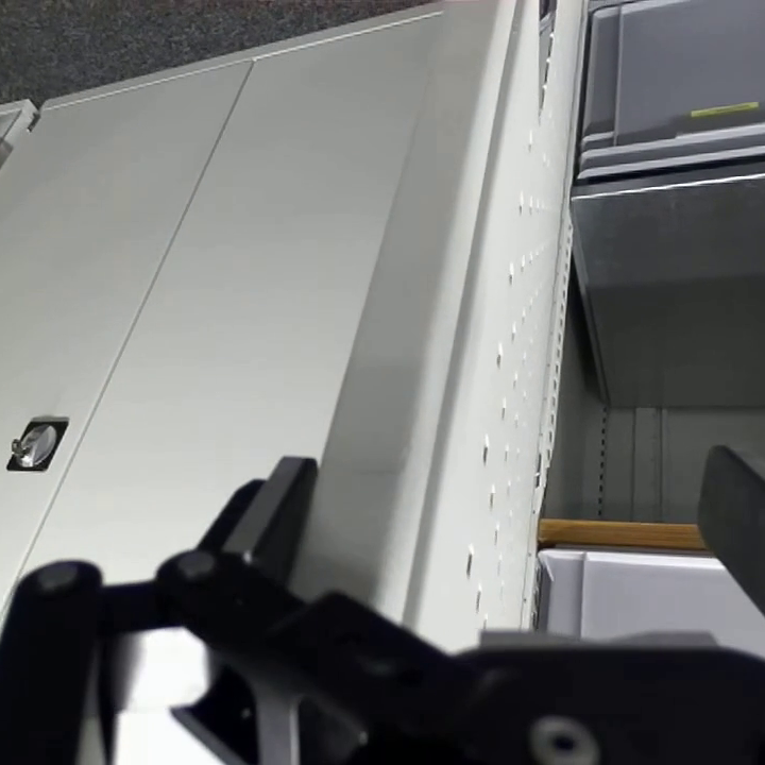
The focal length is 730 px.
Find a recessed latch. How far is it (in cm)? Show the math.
Location: (35, 444)
Edges: (22, 471), (47, 418)
Size in the image = √((47 − 22)² + (471 − 418)²) = 59 px
Actual size ≈ 9.0 cm
Depth = focal length × actual size ÷ size in the image = 730 × 9.0 ÷ 59 = 111.4 cm
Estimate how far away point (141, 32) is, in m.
1.645
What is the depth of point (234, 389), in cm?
104.6
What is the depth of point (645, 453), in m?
1.426
